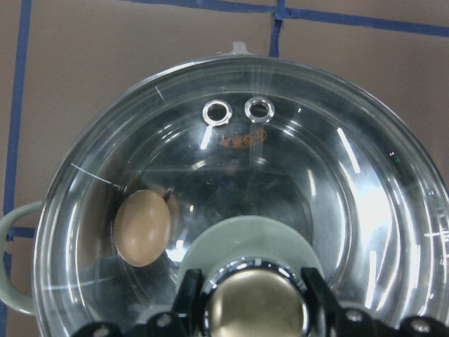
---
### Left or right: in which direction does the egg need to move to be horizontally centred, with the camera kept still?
right

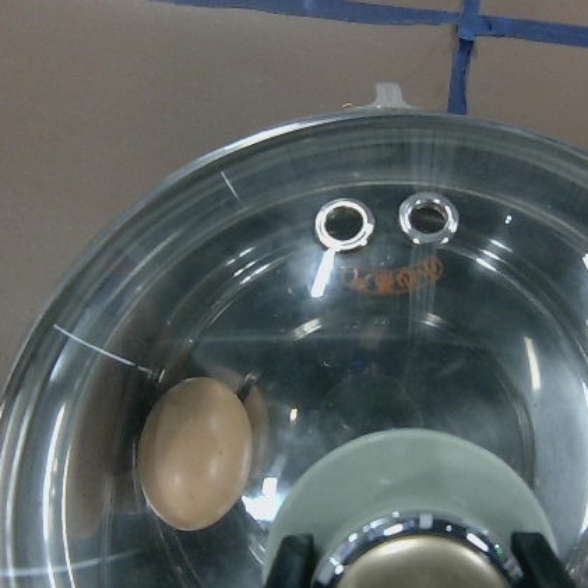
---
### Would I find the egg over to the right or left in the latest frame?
left

